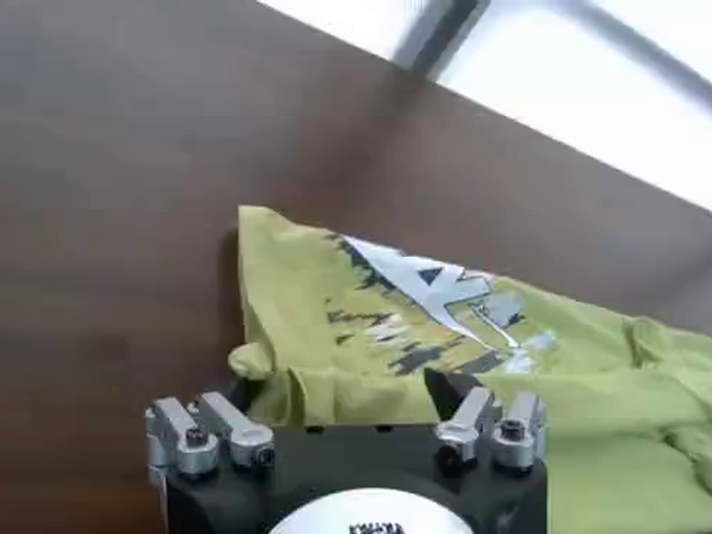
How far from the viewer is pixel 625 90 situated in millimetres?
942

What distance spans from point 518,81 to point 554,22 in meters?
0.11

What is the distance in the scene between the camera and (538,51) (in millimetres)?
837

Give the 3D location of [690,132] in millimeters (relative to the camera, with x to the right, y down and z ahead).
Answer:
(704, -284, 1066)

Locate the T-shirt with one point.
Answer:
[438,363]

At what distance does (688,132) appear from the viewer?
1.06 meters

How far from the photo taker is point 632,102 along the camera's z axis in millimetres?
969

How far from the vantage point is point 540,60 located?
0.85 metres

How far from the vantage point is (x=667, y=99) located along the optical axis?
38.48 inches

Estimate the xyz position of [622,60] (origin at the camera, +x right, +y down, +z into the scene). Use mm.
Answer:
(470, -366, 884)

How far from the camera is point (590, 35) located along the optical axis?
0.83m

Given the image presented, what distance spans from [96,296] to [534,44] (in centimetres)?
81.8

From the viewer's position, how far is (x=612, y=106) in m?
0.97
